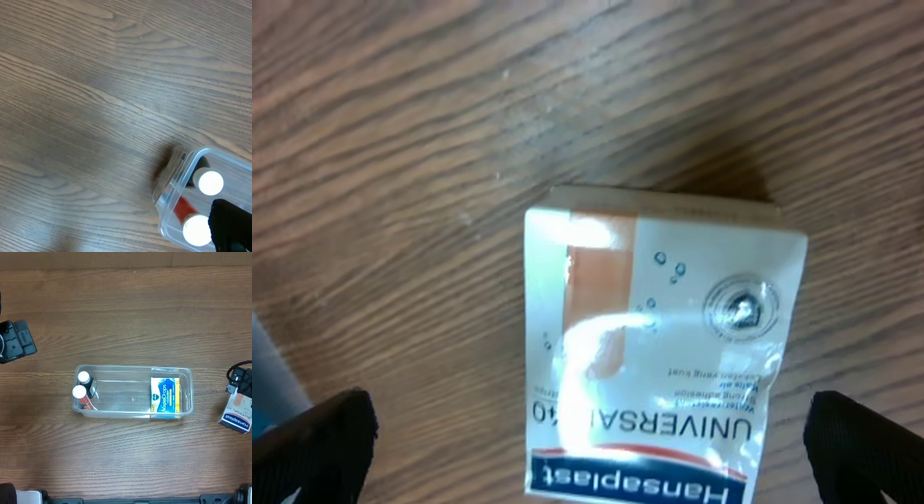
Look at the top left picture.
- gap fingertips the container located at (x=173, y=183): 23.2 centimetres
